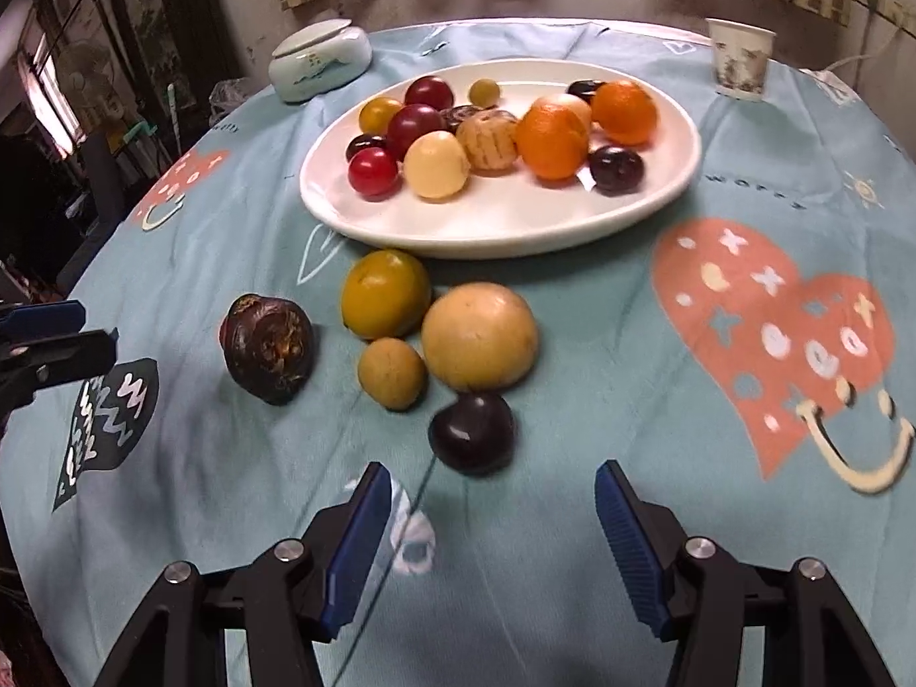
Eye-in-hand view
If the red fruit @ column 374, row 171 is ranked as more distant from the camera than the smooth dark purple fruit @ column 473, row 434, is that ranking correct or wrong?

correct

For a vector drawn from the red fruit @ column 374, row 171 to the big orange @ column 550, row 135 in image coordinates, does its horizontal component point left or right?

right

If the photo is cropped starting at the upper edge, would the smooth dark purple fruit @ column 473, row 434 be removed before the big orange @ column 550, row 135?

no

